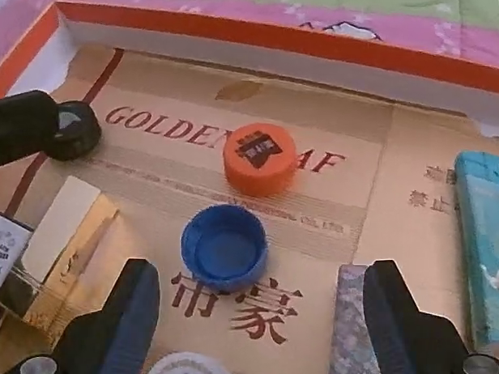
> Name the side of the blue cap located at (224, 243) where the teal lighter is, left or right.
right
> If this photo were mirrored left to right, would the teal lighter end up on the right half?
no
